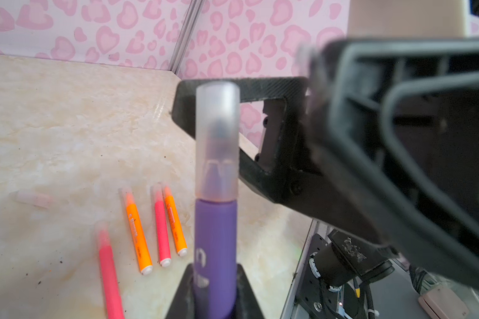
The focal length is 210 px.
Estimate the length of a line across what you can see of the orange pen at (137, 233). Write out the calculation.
Real span ≈ 13.5 cm
Edges: (126, 187), (147, 273)
Span in the image = √((147 − 126)² + (273 − 187)²) = 89 px
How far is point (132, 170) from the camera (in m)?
0.392
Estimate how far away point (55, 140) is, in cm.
35.9
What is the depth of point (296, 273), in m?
0.403
